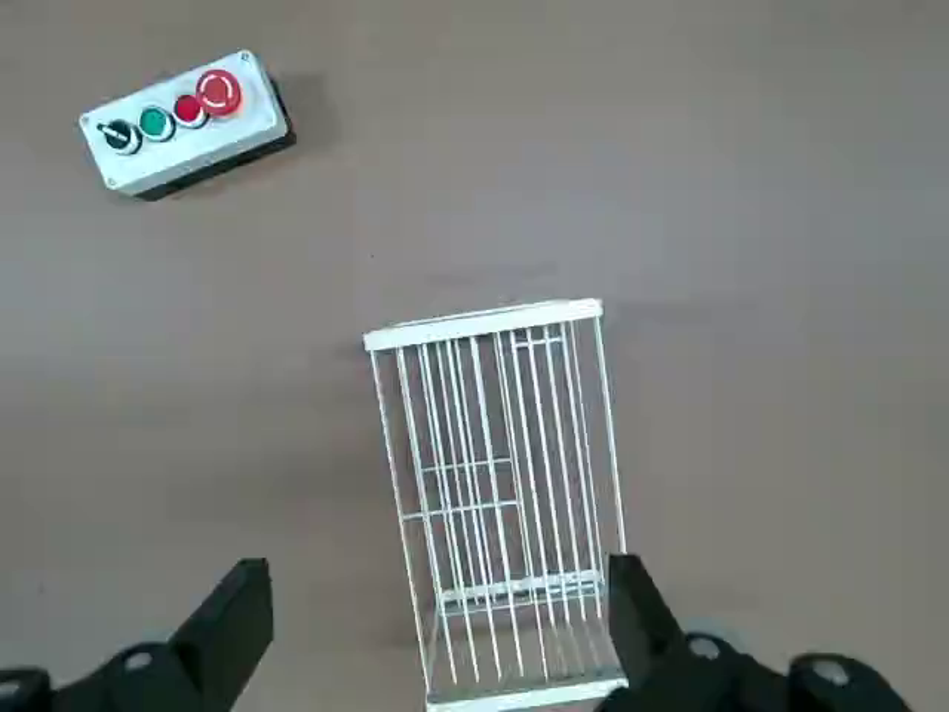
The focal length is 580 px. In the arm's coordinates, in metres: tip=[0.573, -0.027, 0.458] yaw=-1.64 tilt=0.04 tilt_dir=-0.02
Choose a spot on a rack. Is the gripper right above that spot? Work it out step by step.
Rack: pixel (496, 503)
Where the gripper would land: (470, 377)
Error right in the image ≈ 0.024 m
Error up in the image ≈ -0.109 m
Image right, in the arm's axes = (cos(yaw), sin(yaw)) = (cos(-1.64), sin(-1.64)) = (-0.069, -0.998)
Image up, in the arm's axes = (-sin(yaw), cos(yaw)) = (0.998, -0.069)
Move = error right · image right + error up · image up = 0.024 · (-0.069, -0.998) + (-0.109) · (0.998, -0.069) = (-0.110, -0.016) m
Target = tip + move = (0.573, -0.027) + (-0.110, -0.016) = (0.463, -0.043) m
Length of the move = √((-0.110)² + (-0.016)²) = 0.111 m
Lined up (within 0.02 m)? 0.111 ≥ 0.02, so no
